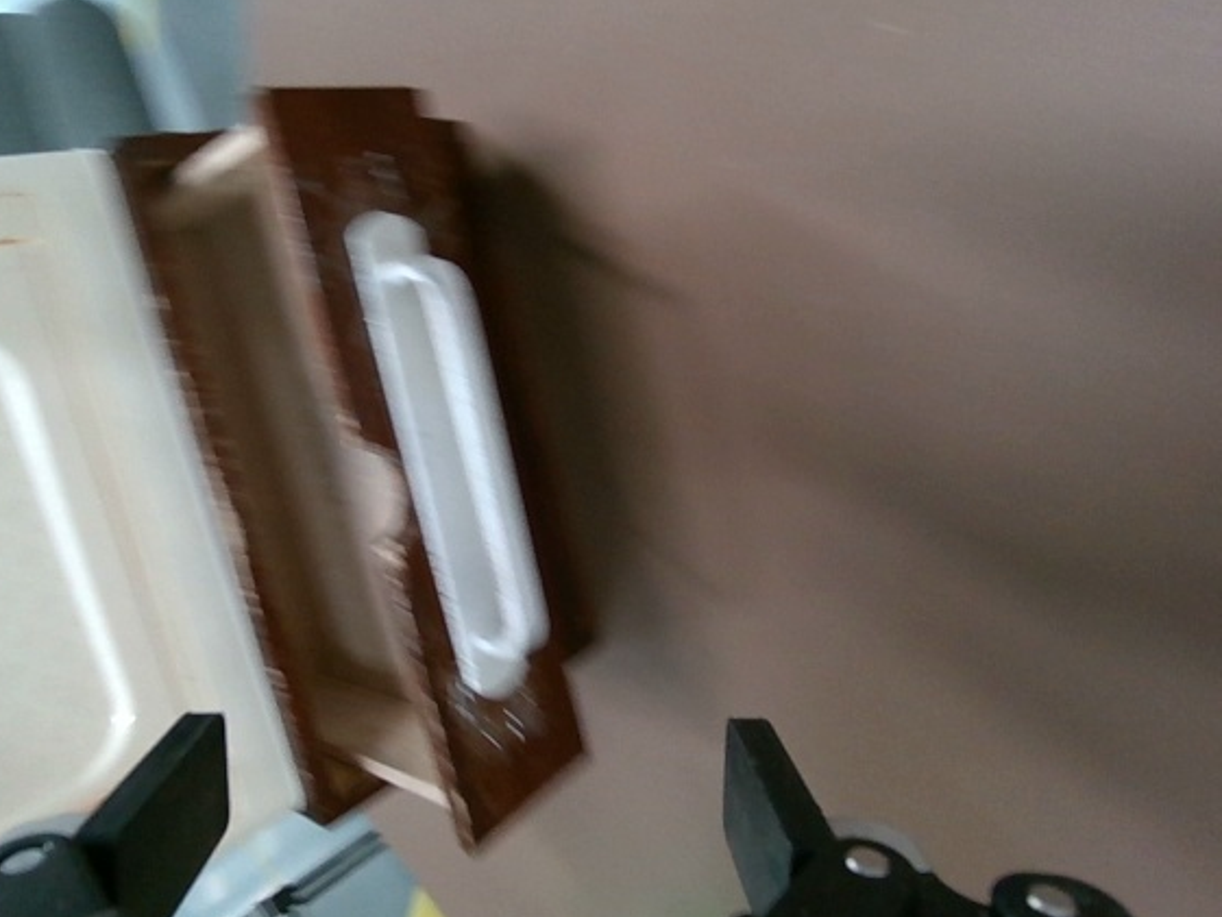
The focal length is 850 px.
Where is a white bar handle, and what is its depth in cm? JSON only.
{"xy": [449, 471], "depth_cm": 35.9}
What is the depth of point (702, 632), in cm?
49.8
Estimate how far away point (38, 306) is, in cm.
36.6
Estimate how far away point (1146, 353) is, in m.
0.298
